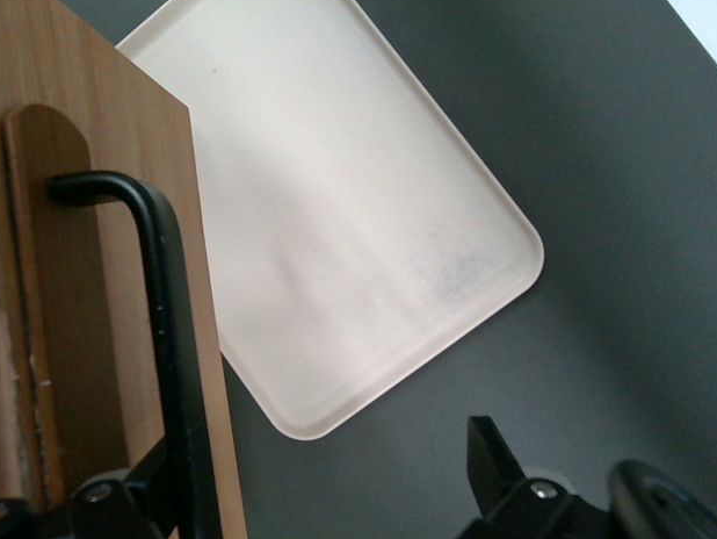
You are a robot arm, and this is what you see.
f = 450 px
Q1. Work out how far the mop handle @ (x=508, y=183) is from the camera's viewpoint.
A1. This photo doesn't show any mop handle.

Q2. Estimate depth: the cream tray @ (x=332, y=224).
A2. 380mm

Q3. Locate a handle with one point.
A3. (x=168, y=328)

